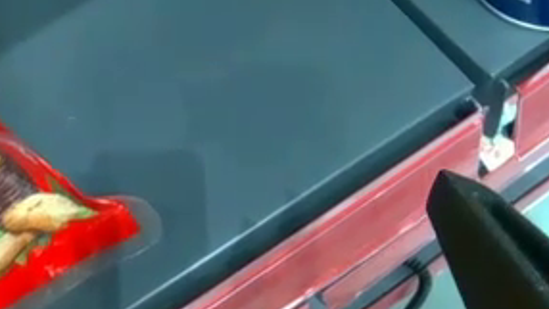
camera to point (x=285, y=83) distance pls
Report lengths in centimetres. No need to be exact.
28 centimetres
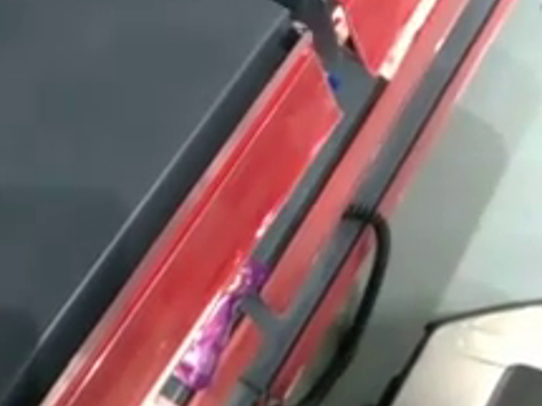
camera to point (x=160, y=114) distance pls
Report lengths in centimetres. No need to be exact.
26 centimetres
